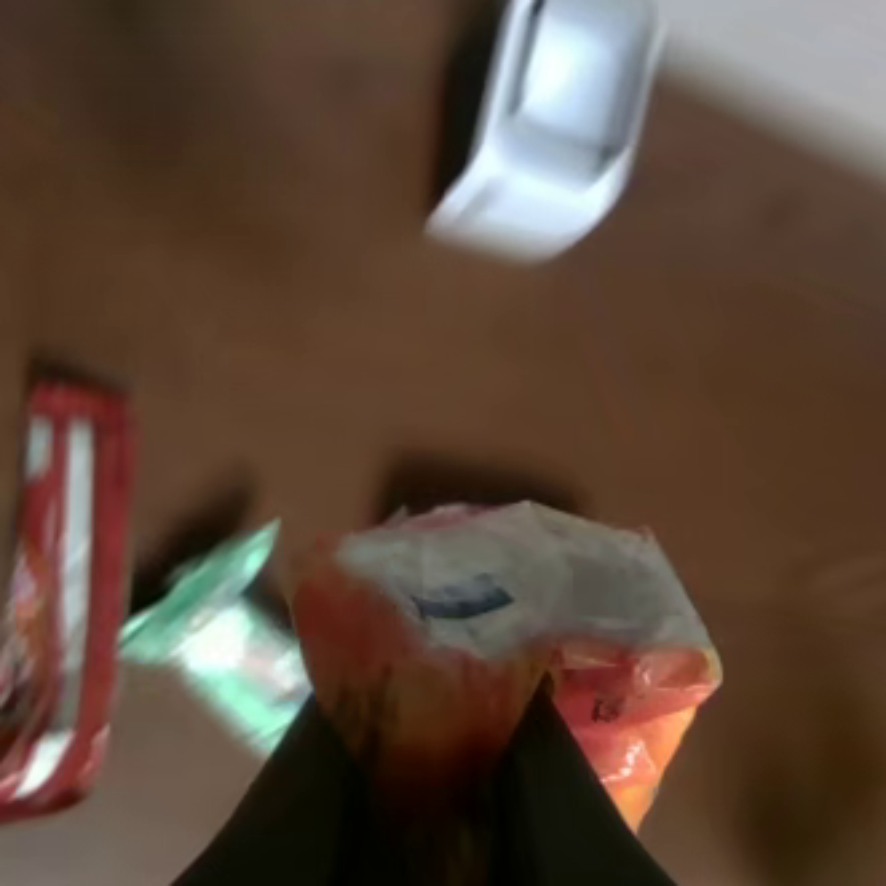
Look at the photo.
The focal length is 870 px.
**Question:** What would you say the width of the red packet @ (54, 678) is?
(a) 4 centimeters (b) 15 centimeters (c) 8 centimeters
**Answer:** (a) 4 centimeters

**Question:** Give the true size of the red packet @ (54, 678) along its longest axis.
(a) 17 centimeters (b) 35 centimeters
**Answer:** (a) 17 centimeters

